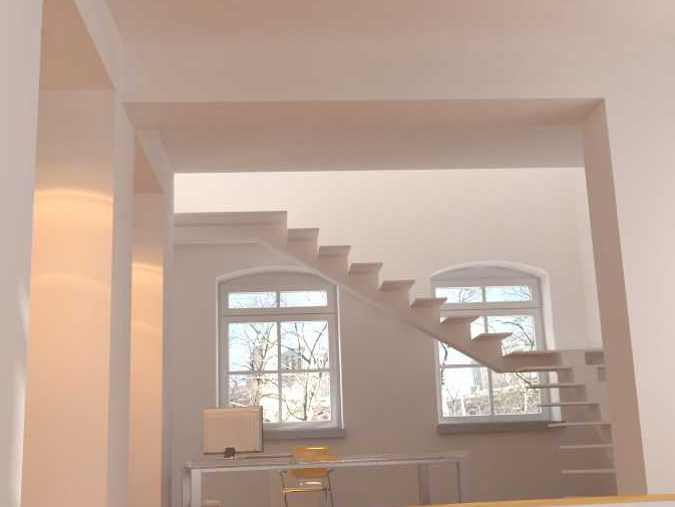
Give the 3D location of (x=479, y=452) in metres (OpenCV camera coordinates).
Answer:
(1.47, 2.05, 9.21)

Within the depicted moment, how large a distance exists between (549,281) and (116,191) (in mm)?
5615

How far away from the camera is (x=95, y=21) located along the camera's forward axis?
16.1ft

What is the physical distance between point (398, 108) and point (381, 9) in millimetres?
753

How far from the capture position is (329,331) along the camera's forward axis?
9728 millimetres

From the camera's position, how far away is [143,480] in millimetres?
7122

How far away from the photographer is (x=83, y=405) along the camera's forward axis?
5051 millimetres

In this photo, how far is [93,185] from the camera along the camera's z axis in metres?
5.33

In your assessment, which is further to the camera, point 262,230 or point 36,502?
point 262,230

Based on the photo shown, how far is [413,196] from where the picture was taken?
32.1 feet

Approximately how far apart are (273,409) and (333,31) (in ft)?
21.6

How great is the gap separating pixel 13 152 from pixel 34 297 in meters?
2.00

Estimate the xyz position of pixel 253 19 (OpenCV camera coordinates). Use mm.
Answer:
(-520, -1443, 5480)

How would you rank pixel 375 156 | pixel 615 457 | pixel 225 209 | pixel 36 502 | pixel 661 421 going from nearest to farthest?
pixel 36 502, pixel 661 421, pixel 615 457, pixel 375 156, pixel 225 209

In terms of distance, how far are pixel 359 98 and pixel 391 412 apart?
440cm

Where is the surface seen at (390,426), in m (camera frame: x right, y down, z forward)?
(0.55, 1.78, 9.22)

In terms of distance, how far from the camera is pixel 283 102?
5.76 meters

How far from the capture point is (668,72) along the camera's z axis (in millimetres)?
5930

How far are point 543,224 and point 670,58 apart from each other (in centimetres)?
396

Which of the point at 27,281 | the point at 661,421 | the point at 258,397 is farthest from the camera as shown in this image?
the point at 258,397

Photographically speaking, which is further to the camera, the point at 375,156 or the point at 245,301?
the point at 245,301

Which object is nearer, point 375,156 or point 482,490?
point 375,156

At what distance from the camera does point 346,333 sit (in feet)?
30.8
